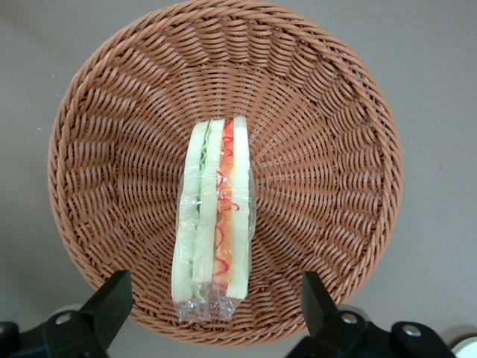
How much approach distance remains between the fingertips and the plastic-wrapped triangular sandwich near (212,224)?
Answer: 1.3 inches.
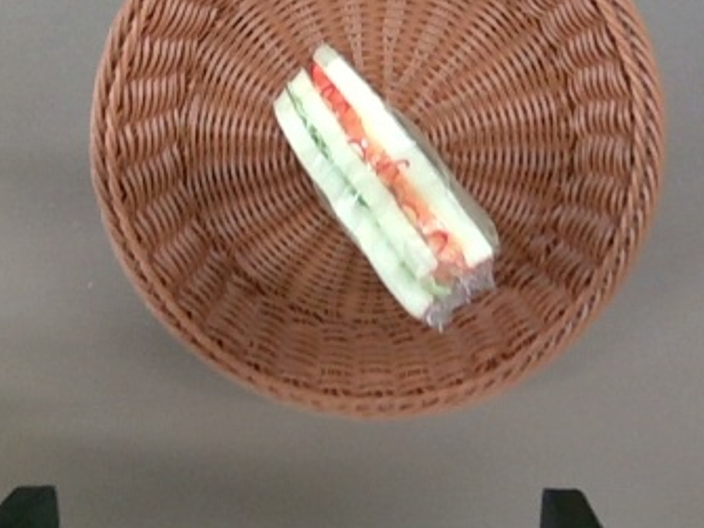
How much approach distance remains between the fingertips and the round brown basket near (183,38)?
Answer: 11.4 inches.
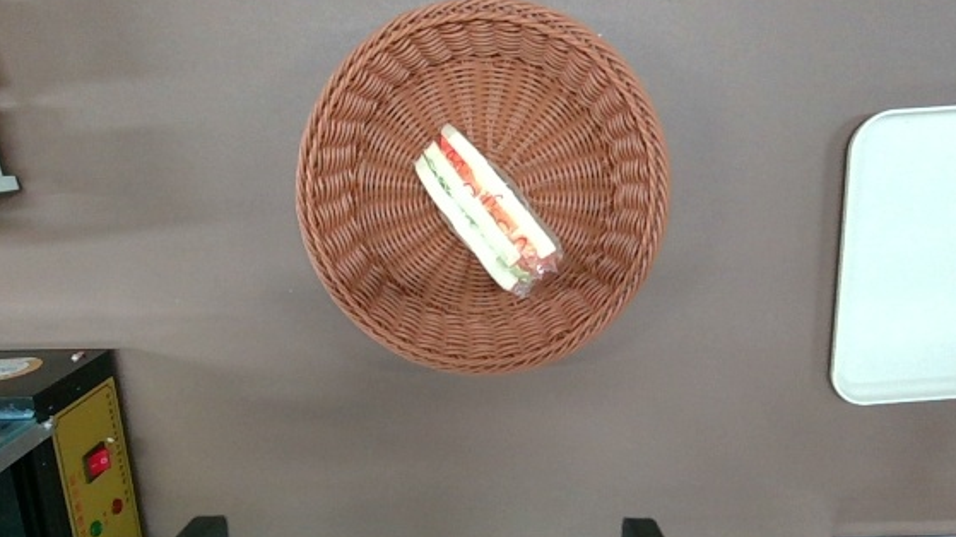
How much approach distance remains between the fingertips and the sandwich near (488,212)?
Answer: 13.3 inches.
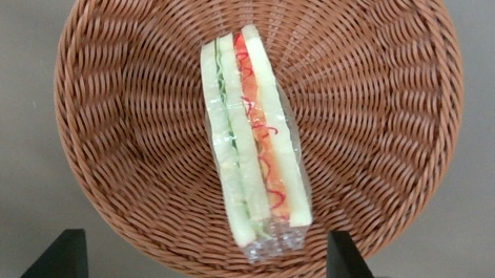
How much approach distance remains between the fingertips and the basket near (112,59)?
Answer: 6.7 inches.
